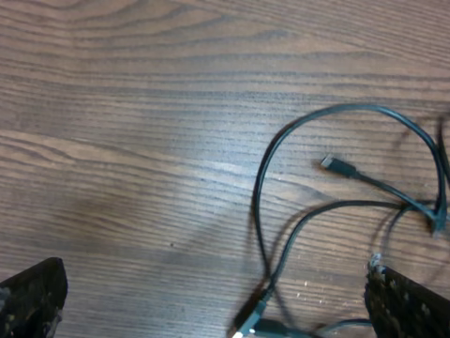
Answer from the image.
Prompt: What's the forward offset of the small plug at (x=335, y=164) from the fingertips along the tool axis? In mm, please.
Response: Around 161 mm to go.

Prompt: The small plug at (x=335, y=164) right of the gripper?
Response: yes

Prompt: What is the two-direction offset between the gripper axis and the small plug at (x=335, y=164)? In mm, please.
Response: It's 95 mm right and 37 mm down in the gripper's frame.

